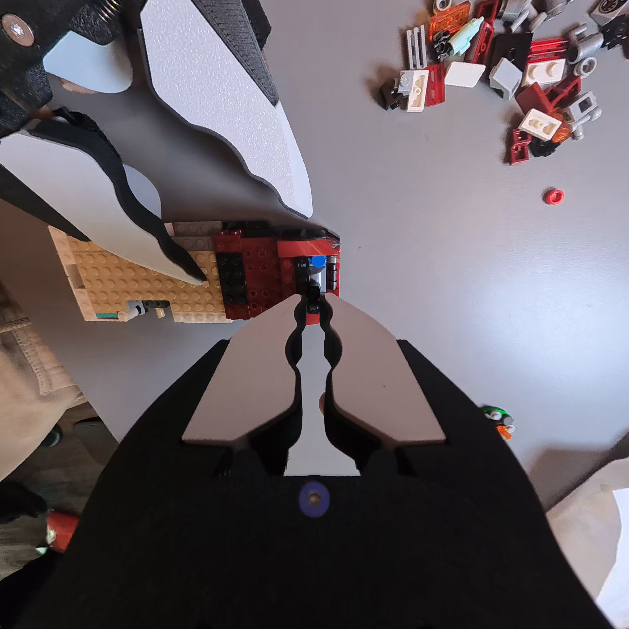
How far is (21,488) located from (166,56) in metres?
2.530

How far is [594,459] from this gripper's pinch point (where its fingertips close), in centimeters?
27.9

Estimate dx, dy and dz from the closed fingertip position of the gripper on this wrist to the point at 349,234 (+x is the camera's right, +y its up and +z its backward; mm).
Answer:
(23, 42, -23)

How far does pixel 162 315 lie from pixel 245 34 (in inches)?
6.46

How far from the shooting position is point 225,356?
88mm

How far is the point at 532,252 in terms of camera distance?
0.531 feet

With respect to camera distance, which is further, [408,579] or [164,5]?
[164,5]

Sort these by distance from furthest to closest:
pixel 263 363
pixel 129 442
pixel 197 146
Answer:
pixel 197 146 → pixel 263 363 → pixel 129 442

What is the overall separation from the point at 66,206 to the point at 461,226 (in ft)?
0.640

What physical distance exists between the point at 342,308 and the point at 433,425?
0.195ft

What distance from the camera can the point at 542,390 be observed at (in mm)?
200

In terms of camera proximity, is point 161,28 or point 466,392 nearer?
point 161,28

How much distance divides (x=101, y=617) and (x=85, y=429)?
0.467m

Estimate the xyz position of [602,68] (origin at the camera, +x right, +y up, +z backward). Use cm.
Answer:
(13.9, 11.8, -12.7)

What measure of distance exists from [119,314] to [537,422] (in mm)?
325

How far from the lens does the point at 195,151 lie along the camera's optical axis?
156 mm

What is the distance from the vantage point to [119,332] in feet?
0.693

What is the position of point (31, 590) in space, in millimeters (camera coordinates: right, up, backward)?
(-1689, -1644, -1574)

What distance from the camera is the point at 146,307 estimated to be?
184 mm

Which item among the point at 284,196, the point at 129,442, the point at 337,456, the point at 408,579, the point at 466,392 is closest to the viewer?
the point at 408,579

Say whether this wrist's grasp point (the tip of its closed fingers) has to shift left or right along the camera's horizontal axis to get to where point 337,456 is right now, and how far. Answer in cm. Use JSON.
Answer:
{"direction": "right", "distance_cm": 2.2}

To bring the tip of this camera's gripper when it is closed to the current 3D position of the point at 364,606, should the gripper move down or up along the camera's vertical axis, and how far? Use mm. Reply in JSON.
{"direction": "down", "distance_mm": 50}

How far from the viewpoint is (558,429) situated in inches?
8.35

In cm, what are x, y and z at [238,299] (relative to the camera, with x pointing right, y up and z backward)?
(-4.7, 0.9, -16.2)

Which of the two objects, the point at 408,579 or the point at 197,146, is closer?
the point at 408,579

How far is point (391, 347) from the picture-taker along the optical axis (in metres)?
0.092

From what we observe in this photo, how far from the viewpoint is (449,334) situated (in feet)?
0.618
